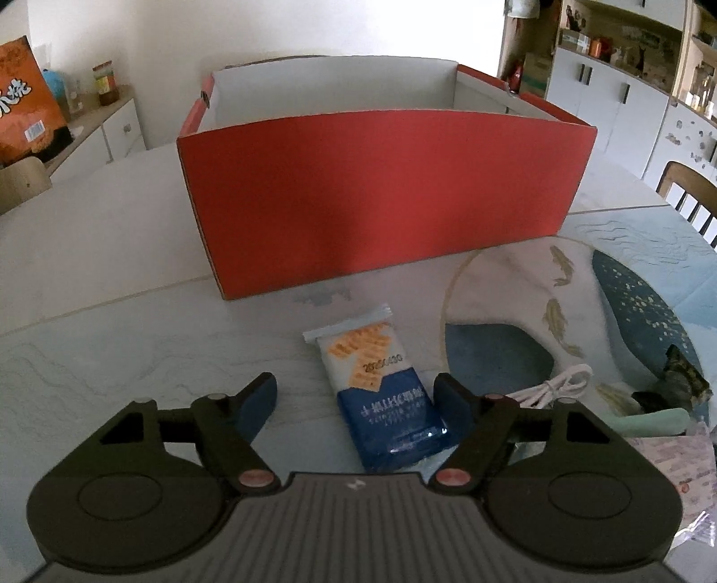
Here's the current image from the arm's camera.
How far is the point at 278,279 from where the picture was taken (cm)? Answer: Around 20.1 cm.
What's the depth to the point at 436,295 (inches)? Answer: Around 8.2 in.
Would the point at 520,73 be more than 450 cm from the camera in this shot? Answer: No.
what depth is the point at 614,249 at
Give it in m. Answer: Around 0.259 m.
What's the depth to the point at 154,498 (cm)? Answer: Around 4.6 cm.
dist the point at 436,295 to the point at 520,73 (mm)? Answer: Around 2937 mm.
